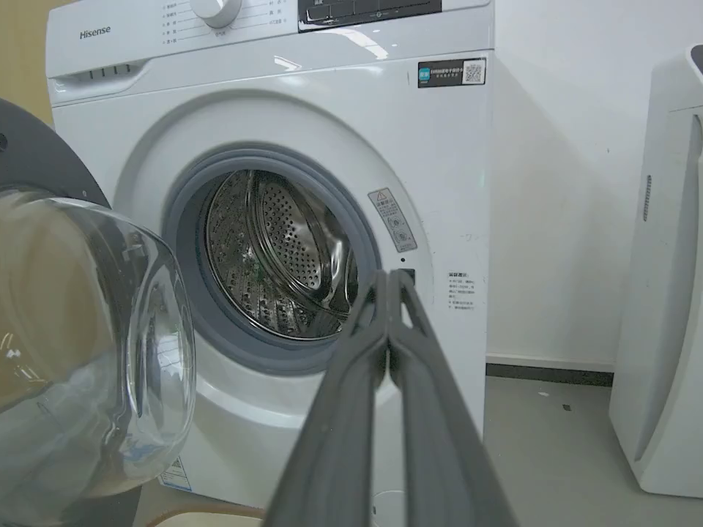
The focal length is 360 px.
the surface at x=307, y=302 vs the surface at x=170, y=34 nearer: the surface at x=170, y=34
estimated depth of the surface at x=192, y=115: 47.1 centimetres
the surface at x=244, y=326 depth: 63.2 centimetres
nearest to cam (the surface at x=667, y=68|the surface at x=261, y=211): the surface at x=667, y=68
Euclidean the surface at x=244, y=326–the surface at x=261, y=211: 37.0 centimetres
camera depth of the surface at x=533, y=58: 73.3 centimetres
